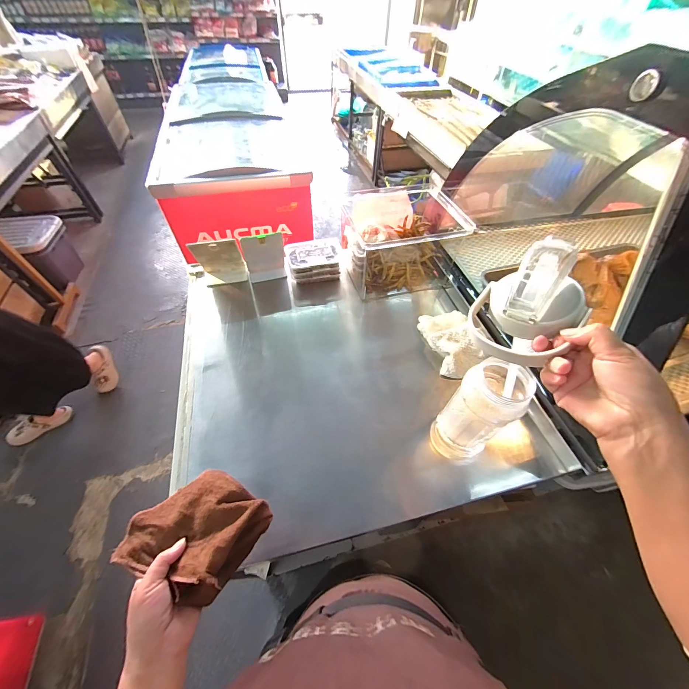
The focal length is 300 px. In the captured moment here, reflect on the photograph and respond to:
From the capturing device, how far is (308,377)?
2.281 feet

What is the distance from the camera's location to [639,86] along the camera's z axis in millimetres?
383

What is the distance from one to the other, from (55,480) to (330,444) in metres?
1.66

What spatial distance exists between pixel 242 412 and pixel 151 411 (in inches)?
54.45

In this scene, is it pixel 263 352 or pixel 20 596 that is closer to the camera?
pixel 263 352

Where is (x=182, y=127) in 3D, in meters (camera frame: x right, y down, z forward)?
(-1.162, -1.555, 2.113)

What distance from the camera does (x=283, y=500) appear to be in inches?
21.66

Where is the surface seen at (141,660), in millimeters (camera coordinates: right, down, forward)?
(-204, 318, 297)

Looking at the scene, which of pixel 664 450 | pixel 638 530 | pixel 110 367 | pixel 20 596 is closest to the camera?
pixel 664 450

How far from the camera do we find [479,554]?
1400mm

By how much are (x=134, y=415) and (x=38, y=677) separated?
0.99 metres

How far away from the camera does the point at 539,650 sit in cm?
120.9

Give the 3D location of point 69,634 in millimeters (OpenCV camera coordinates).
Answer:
(-1016, 1073, 1091)

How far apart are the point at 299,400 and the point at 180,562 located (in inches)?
13.73

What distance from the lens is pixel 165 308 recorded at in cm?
219.9

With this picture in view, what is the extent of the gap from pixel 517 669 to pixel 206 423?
1661mm

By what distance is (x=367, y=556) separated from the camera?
1200mm

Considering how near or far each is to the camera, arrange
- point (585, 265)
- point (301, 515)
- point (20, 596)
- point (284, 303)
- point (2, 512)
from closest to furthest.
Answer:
point (301, 515) → point (585, 265) → point (284, 303) → point (20, 596) → point (2, 512)

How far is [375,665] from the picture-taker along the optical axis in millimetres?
237

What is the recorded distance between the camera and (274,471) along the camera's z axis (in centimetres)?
56.9

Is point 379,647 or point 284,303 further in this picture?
point 284,303

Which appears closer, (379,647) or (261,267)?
(379,647)

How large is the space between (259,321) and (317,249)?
0.934 feet
